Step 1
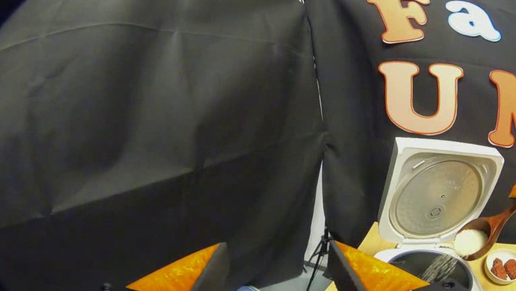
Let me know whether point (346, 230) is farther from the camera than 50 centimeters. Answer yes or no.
yes

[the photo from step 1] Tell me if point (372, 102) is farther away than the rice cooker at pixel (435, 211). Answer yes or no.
yes

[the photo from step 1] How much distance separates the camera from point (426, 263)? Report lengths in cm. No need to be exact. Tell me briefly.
Looks like 28 centimeters.

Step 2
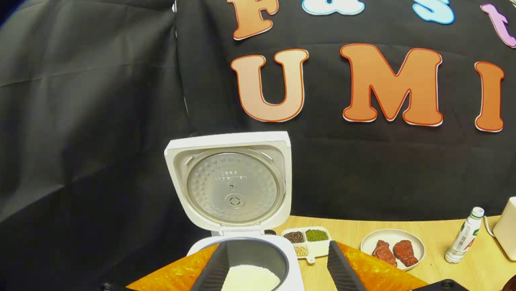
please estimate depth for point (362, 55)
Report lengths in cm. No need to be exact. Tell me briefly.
The camera is 57 centimeters from point (362, 55).

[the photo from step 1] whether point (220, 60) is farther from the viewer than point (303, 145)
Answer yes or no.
no

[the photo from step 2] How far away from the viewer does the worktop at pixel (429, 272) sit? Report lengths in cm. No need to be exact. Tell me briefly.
That's 33 centimeters.

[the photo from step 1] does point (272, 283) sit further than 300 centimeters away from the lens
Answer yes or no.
no

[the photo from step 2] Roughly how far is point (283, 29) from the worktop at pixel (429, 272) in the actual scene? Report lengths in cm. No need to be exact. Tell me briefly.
Roughly 101 centimeters in a straight line.

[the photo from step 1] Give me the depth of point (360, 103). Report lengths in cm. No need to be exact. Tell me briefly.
Close to 85 centimeters.

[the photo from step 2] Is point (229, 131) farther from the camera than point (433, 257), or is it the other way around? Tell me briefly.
I'd go with point (229, 131).

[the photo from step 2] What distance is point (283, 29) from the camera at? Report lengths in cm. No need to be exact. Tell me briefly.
70 centimeters from the camera.

